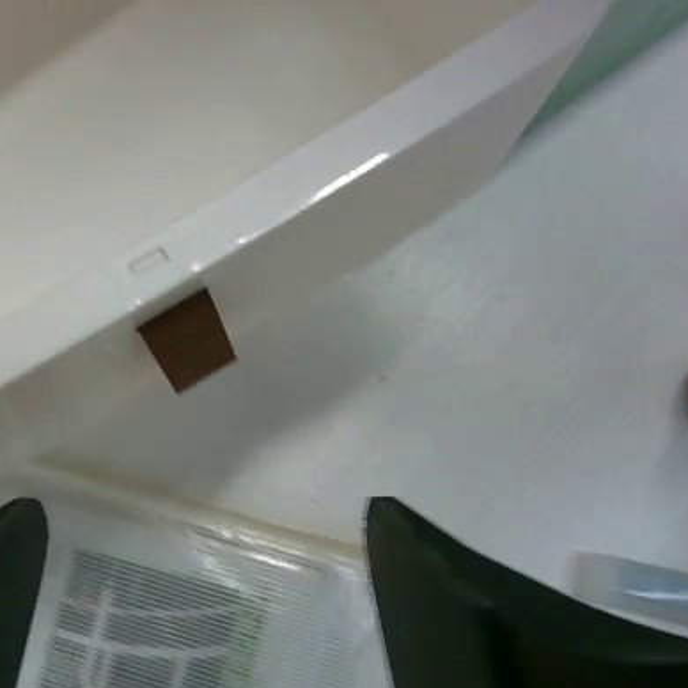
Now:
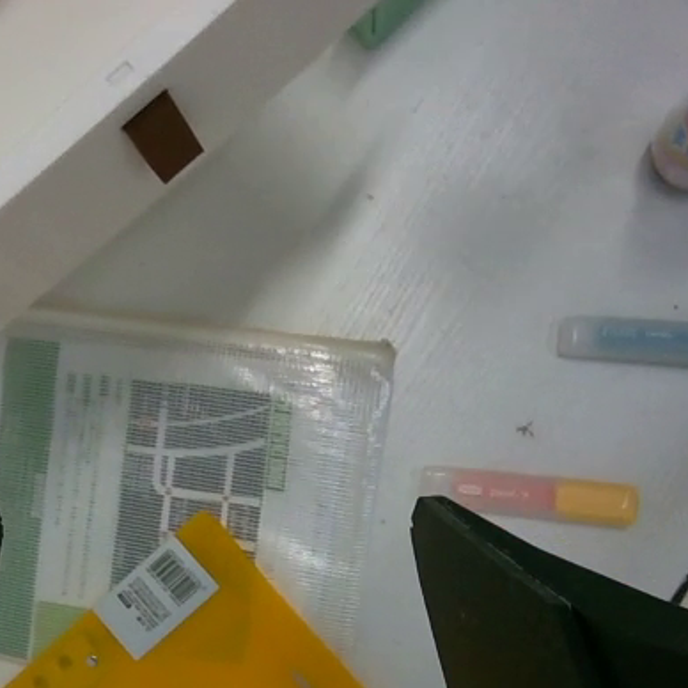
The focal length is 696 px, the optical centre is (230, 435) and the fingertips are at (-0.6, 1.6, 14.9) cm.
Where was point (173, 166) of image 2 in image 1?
[192, 374]
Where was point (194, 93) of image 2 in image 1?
[235, 287]
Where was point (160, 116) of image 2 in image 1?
[191, 318]
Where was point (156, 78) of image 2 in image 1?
[197, 278]
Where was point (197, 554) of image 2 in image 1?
out of view
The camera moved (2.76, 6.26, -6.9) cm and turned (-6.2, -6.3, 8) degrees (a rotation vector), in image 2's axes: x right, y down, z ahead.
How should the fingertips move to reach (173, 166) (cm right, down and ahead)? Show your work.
Match in image 1: (192, 374)
Lens distortion: small
With the camera's turn undone = (192, 374) rotated by (6.2, 6.3, -8) degrees = (255, 298)
Disparity in y = 298 − 166 = 132 px
Pixels from centre = 298 − 435 = -137 px
Depth = (focal length × move down − pixels from centre × move ahead) ÷ disparity = (696 × 6.26 − (-137) × (-6.9)) ÷ 132 = (4356.96 − 945.3) ÷ 132 = 3411.66 ÷ 132 = 25.8 cm
Right of the camera = (x − centre x) × depth ÷ focal length = (173 − 230) × 25.8 ÷ 696 = -2.1 cm
Down from the camera = (y − centre y) × depth ÷ focal length = (166 − 435) × 25.8 ÷ 696 = -10.0 cm
From the fingertips = (right, down, depth) − fingertips = (-2.1, -10.0, 25.8) − (-0.6, 1.6, 14.9) = (-1.5, -11.6, 10.9) cm
Between the fingers? no
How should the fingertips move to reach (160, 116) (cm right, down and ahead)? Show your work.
Match in image 1: (191, 318)
Lens distortion: small
With the camera's turn undone = (191, 318) rotated by (6.2, 6.3, -8) degrees = (246, 241)
Disparity in y = 241 − 116 = 125 px
Pixels from centre = 241 − 435 = -194 px
Depth = (focal length × move down − pixels from centre × move ahead) ÷ disparity = (696 × 6.26 − (-194) × (-6.9)) ÷ 125 = (4356.96 − 1338.6) ÷ 125 = 3018.36 ÷ 125 = 24.1 cm
Right of the camera = (x − centre x) × depth ÷ focal length = (160 − 230) × 24.1 ÷ 696 = -2.4 cm
Down from the camera = (y − centre y) × depth ÷ focal length = (116 − 435) × 24.1 ÷ 696 = -11.0 cm
From the fingertips = (right, down, depth) − fingertips = (-2.4, -11.0, 24.1) − (-0.6, 1.6, 14.9) = (-1.8, -12.6, 9.2) cm
Between the fingers? no
